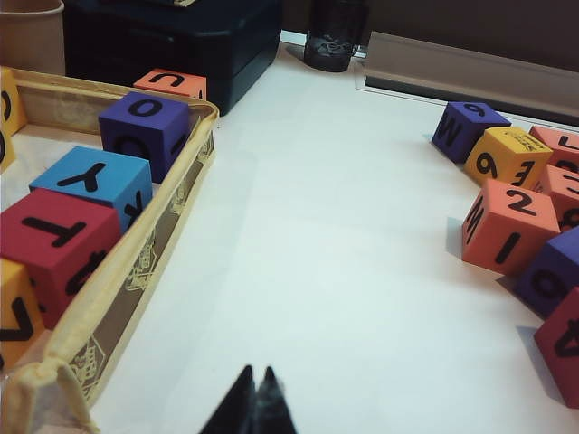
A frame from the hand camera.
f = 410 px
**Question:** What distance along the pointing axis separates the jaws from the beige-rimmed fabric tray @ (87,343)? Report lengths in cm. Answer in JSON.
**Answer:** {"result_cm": 6.3}

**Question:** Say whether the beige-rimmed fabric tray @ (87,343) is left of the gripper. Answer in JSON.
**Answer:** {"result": true}

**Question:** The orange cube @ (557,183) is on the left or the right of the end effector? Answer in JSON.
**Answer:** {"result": "right"}

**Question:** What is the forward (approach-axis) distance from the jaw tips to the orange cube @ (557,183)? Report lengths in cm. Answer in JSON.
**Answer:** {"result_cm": 25.4}

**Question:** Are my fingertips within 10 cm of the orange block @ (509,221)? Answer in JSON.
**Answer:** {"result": false}

